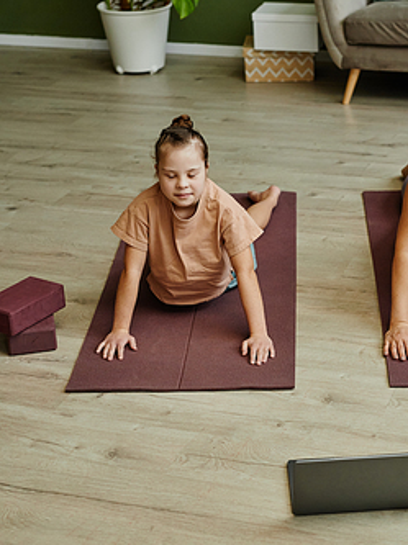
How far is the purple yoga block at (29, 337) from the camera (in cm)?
190.3
